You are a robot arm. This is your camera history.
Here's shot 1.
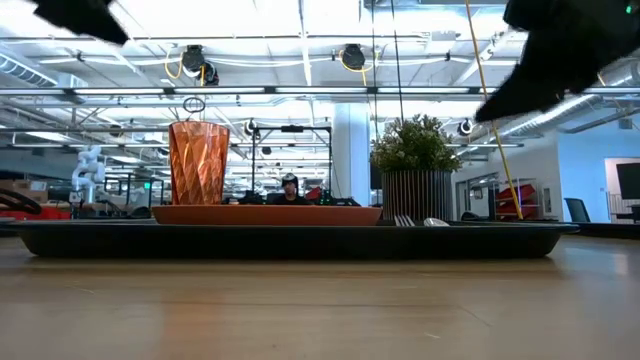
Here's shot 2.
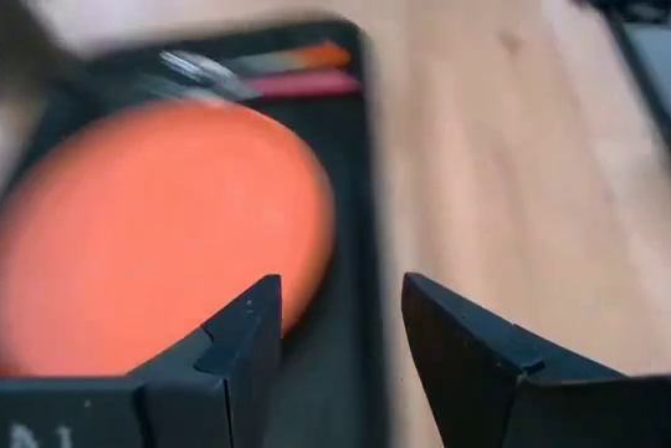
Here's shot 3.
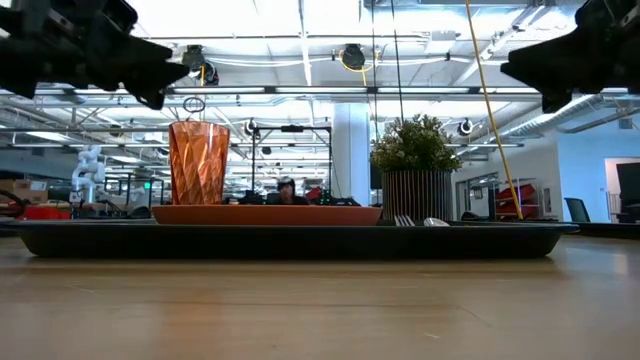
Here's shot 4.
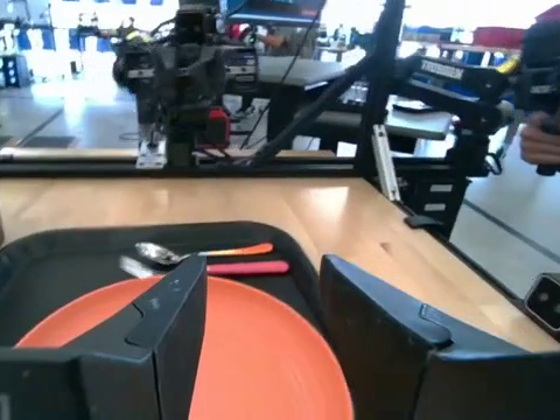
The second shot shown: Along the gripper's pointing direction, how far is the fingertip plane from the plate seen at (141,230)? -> 200 mm
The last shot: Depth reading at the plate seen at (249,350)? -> 326 mm
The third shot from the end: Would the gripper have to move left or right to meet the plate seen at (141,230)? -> Left
